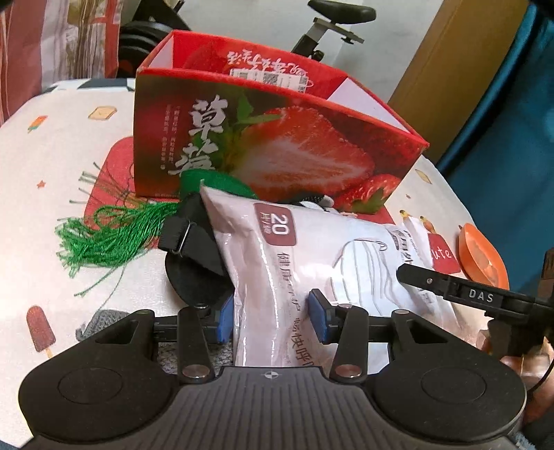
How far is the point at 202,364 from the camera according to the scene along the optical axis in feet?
0.205

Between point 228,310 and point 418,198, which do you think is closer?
point 228,310

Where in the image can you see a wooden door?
(467,55)

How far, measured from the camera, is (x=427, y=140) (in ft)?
2.524

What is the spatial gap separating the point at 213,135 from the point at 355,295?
0.554 feet

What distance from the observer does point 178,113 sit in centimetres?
17.7

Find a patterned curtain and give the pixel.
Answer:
(52, 42)

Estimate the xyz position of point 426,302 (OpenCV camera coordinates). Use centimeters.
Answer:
(14.3, 6.4, 20.3)

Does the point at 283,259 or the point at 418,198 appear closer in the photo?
the point at 283,259

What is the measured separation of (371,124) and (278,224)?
0.143 metres

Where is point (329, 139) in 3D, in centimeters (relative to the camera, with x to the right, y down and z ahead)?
(5.3, -8.8, 22.7)

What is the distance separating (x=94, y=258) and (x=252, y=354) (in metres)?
0.152

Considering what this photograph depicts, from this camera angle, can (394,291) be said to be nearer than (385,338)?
No

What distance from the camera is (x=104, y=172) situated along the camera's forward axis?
0.237m

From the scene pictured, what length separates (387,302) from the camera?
18.8 cm

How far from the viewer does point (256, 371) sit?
60mm

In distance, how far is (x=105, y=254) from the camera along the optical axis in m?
0.182

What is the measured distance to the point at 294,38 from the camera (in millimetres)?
952

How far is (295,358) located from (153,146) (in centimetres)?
19.3
